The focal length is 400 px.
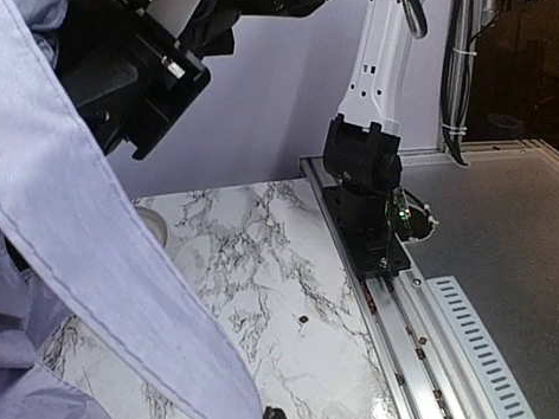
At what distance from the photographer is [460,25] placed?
23.13 inches

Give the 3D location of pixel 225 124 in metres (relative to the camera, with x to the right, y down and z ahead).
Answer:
(-0.088, -0.140, 0.645)

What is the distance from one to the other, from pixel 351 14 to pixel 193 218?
398 millimetres

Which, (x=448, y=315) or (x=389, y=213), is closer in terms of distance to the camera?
(x=448, y=315)

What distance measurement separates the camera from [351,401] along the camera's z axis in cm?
32.0

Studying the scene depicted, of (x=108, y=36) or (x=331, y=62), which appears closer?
(x=108, y=36)

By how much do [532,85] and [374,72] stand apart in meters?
2.714

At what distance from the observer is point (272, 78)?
2.028 feet

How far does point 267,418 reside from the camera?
8.4cm

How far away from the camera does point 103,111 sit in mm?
134

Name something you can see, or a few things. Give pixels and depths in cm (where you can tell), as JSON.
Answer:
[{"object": "metal rail", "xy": [431, 340], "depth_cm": 37.2}, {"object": "strap", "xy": [74, 245]}]

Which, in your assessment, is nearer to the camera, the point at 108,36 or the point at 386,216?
the point at 108,36

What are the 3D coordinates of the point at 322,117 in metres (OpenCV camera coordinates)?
(0.074, -0.156, 0.667)

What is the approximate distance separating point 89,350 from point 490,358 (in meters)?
0.414

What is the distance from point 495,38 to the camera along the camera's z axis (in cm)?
219.6

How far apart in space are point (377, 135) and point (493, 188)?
1.036 ft

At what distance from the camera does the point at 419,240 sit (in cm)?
50.6

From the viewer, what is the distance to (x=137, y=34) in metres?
0.140
